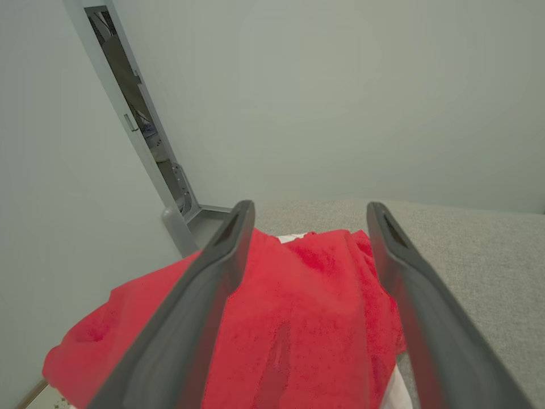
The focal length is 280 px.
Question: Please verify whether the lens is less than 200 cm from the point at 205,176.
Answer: Yep

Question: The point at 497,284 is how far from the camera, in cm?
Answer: Close to 21.5 cm.

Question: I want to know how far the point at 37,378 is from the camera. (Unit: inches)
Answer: It's about 19.0 in away.

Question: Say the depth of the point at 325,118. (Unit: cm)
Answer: Looks like 58.8 cm.

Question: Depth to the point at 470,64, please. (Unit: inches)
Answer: It's roughly 16.5 in from the lens.

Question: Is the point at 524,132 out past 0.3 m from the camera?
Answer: Yep

